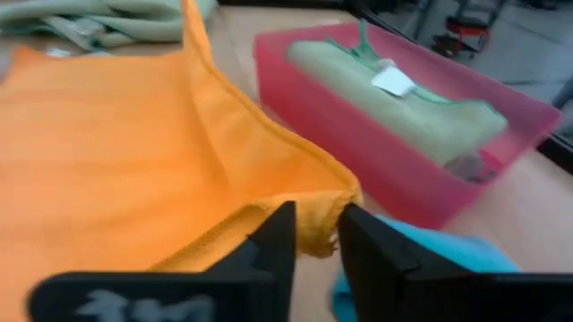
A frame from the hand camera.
Question: To aim at the cloth at (468, 250), where should the TCP go, across and up or down, in cm? Answer in a sentence.
Answer: To point right at the cloth at (468, 250), I need to shift 9.9 centimeters right and 5.7 centimeters down.

Question: To aim at the small white label at (390, 80), where should the TCP go, across and up or down, in cm? Answer in a sentence.
Answer: To point right at the small white label at (390, 80), I need to shift 9.2 centimeters right and 3.1 centimeters up.

Question: My fingers vs the orange towel at (152, 166): how far apart, left to right, in cm? Answer in a sentence.
Answer: Measured left/right from the fingertips, the orange towel at (152, 166) sits 12.3 centimeters left.

Question: what's the forward distance to the orange towel at (152, 166) from the fingertips along the tool axis
In cm, please. Answer in a sentence.
Answer: Ignoring sideways offset, the orange towel at (152, 166) is ahead of the fingertips along the gripper's axis by 12.5 centimeters.

Question: Give the along-axis distance from the fingertip plane to the small white label at (390, 80). In cm, please. Answer in a sentence.
Answer: Ignoring sideways offset, the small white label at (390, 80) is ahead of the fingertips along the gripper's axis by 20.8 centimeters.

Question: Determine the axial distance between the fingertips and the cloth at (468, 250). In cm, please. Answer in a sentence.
Answer: In the pointing direction, the distance still to close between the jaws and the cloth at (468, 250) is 5.0 centimeters.

